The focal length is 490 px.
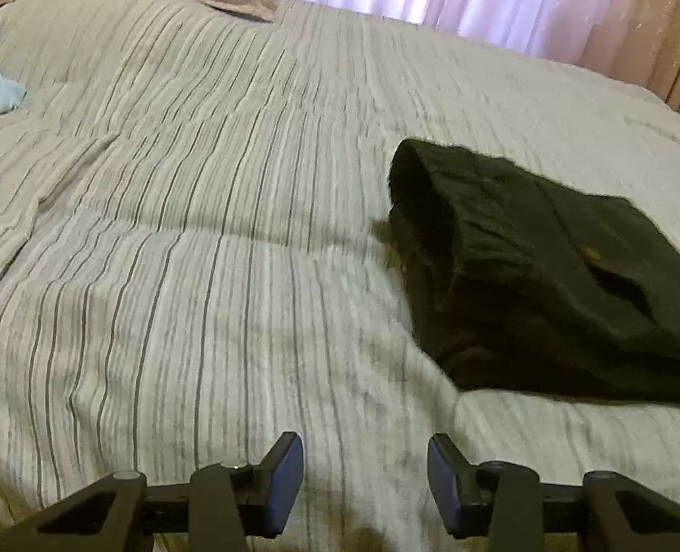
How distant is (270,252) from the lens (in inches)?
12.94

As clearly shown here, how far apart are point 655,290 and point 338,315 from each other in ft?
0.75

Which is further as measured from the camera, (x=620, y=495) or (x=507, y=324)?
(x=507, y=324)

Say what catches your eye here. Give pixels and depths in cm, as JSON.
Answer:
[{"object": "striped bedcover", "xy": [178, 220], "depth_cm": 36.5}]

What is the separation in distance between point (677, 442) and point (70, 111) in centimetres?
65.6

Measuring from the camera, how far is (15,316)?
231 millimetres

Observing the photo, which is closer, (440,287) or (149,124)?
(440,287)

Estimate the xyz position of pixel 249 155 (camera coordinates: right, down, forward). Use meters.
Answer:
(-0.083, -0.111, 0.439)

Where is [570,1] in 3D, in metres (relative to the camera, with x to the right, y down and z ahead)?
(0.972, -1.232, 1.752)

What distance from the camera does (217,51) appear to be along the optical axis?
0.60m

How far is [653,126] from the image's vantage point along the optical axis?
3.550ft

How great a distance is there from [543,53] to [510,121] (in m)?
1.47

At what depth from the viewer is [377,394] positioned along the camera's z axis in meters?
0.24

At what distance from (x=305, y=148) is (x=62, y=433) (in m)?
0.34

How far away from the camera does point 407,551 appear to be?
0.21 m

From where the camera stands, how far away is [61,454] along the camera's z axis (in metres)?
0.20

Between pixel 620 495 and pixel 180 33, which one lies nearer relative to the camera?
pixel 620 495

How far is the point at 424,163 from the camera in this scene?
337 mm
